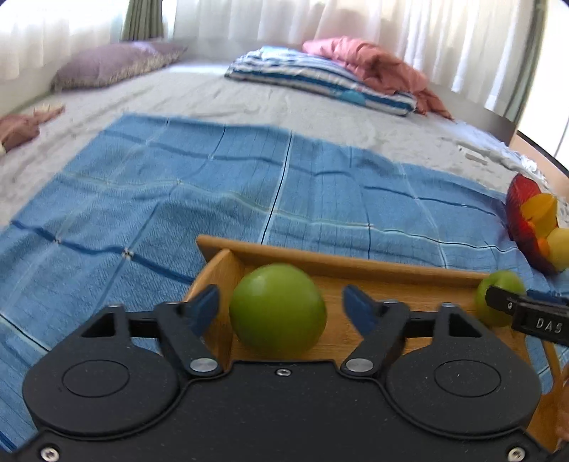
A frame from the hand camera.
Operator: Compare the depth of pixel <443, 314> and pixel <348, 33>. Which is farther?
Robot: Pixel <348, 33>.
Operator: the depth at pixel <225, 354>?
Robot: 15.8 centimeters.
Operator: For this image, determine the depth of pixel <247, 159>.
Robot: 35.5 centimeters.
